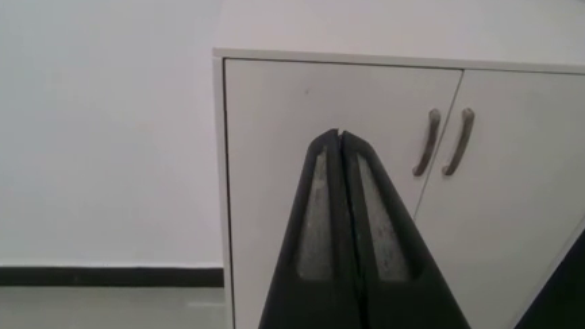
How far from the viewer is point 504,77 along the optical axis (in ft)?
1.341

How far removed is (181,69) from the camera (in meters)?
0.658

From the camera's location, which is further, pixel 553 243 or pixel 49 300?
pixel 49 300

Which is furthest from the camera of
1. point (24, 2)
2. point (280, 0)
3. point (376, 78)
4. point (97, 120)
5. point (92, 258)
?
point (92, 258)

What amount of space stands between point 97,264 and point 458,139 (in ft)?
2.551

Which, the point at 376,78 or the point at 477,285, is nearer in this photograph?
the point at 376,78

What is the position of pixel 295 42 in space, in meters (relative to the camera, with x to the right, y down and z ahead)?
(0.003, -0.107, 0.391)

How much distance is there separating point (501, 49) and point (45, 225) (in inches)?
32.47

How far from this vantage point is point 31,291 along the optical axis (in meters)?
0.939

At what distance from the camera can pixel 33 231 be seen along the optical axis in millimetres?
854

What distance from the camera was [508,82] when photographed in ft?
1.352

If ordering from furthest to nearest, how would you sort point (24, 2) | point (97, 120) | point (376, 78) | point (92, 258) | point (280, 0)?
point (92, 258)
point (97, 120)
point (24, 2)
point (280, 0)
point (376, 78)

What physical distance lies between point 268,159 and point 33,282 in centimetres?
75.1

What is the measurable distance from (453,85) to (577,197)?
0.245 m

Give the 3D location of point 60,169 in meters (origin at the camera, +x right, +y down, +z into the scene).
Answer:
(-0.395, 0.008, 0.766)

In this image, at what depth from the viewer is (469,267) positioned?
0.592 metres

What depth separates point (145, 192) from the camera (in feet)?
2.639

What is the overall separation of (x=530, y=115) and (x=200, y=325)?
0.738 meters

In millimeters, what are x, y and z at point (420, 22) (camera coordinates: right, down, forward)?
(132, -147, 453)

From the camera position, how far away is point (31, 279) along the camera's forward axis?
3.053 feet

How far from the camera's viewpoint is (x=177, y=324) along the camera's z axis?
90.8 cm

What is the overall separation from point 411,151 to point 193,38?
354 millimetres

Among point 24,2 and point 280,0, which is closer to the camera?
point 280,0
